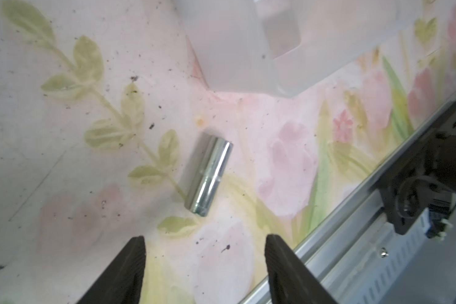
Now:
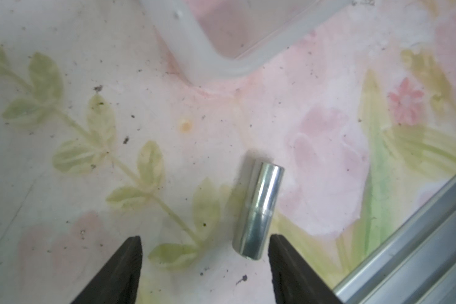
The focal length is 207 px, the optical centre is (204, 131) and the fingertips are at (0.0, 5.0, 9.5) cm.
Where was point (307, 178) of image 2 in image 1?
[279, 173]
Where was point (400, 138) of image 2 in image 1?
[336, 151]
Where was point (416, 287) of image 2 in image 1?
[334, 256]
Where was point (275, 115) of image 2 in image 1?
[263, 123]
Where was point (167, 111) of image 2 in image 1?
[187, 107]
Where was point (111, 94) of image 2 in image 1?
[144, 84]
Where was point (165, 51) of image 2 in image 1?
[193, 58]
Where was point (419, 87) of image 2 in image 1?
[351, 118]
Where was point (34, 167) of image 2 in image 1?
[66, 139]
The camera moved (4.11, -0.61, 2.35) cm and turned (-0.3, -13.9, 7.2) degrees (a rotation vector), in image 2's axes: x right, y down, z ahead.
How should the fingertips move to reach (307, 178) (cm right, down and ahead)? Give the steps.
Match in image 1: (279, 173)
Lens distortion: small
With the camera's turn undone = (279, 173) rotated by (0.3, 13.9, -7.2) degrees = (348, 163)
Parallax in x = 348 − 307 = 41 px
Pixels from centre = 348 − 204 = 144 px
Depth = (focal length × move right − pixels from centre × move ahead) ÷ parallax = (207 × 4.11 − 144 × 2.35) ÷ 41 = (850.77 − 338.4) ÷ 41 = 512.37 ÷ 41 = 12.5 cm
Right of the camera = (x − centre x) × depth ÷ focal length = (307 − 204) × 12.5 ÷ 207 = 6.2 cm
Down from the camera = (y − centre y) × depth ÷ focal length = (178 − 131) × 12.5 ÷ 207 = 2.8 cm
Offset = (right, down, depth) − fingertips = (6.2, 2.8, 12.5) − (0.0, 5.0, 9.5) = (6.2, -2.2, 3.0) cm
Between the fingers? no
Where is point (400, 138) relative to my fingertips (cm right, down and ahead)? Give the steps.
Match in image 1: (336, 151)
Lens distortion: small
With the camera's turn undone = (336, 151) rotated by (0.3, 13.9, -7.2) degrees = (423, 130)
Parallax in x = 423 − 400 = 23 px
Pixels from centre = 423 − 204 = 219 px
Depth = (focal length × move right − pixels from centre × move ahead) ÷ parallax = (207 × 4.11 − 219 × 2.35) ÷ 23 = (850.77 − 514.65) ÷ 23 = 336.12 ÷ 23 = 14.6 cm
Right of the camera = (x − centre x) × depth ÷ focal length = (400 − 204) × 14.6 ÷ 207 = 13.8 cm
Down from the camera = (y − centre y) × depth ÷ focal length = (138 − 131) × 14.6 ÷ 207 = 0.5 cm
Offset = (right, down, depth) − fingertips = (13.8, 0.5, 14.6) − (0.0, 5.0, 9.5) = (13.8, -4.5, 5.1) cm
Between the fingers? no
